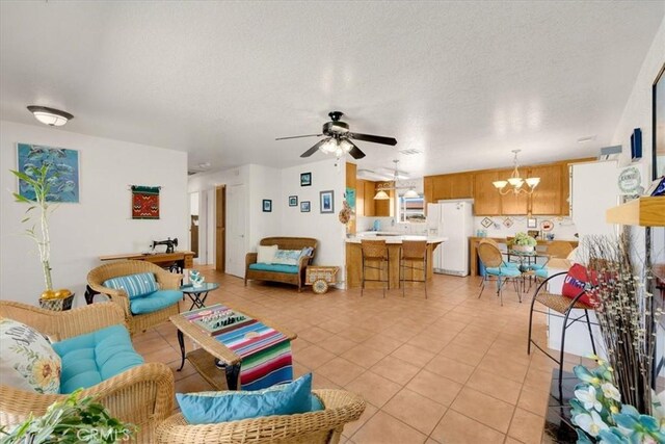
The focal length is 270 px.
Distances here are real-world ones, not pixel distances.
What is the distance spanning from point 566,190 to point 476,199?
1.56 meters

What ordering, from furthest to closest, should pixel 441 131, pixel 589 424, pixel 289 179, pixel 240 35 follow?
pixel 289 179, pixel 441 131, pixel 240 35, pixel 589 424

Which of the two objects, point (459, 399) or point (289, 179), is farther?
point (289, 179)

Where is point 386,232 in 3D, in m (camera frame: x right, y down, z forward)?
(1.58, 0.31, 7.98)

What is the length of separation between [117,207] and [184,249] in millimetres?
1155

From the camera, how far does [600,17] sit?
1581mm

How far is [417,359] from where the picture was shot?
2500 mm

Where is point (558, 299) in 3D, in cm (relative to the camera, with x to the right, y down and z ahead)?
(181, 62, 216)

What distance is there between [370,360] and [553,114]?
3.28m

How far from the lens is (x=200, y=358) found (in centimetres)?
218

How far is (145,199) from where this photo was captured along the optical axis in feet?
14.1

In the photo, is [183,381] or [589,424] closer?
[589,424]

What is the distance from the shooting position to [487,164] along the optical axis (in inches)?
218

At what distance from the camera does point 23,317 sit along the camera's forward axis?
1807 mm

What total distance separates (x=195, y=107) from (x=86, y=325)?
2.19m

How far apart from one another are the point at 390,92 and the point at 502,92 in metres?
1.03

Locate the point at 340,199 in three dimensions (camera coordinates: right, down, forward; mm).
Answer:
(150, -441, 5207)

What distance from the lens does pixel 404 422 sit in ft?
5.65

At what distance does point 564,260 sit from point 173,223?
557 centimetres

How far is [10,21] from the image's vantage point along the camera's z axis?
1.61 metres

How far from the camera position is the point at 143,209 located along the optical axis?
14.0ft

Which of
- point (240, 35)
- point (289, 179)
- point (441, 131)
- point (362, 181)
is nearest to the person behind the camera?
point (240, 35)
